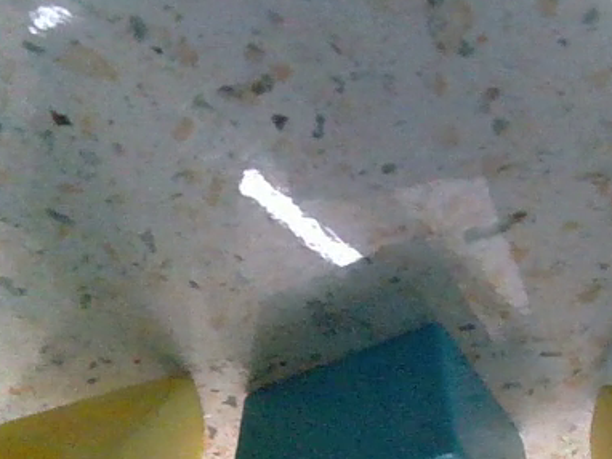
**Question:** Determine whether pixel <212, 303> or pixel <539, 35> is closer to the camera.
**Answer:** Measured from the camera, the closer of pixel <212, 303> and pixel <539, 35> is pixel <539, 35>.

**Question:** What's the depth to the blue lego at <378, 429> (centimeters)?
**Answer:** The picture puts the blue lego at <378, 429> at a depth of 7.7 cm.

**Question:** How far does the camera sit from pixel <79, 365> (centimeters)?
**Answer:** Looking through the camera, pixel <79, 365> is about 9.4 cm away.

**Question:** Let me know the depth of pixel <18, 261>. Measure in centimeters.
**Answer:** The camera is separated from pixel <18, 261> by 8.1 cm.

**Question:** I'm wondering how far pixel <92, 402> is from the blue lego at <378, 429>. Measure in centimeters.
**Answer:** The vector from the blue lego at <378, 429> to pixel <92, 402> has a length of 3.8 cm.

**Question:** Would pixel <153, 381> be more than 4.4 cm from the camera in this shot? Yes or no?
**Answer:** yes

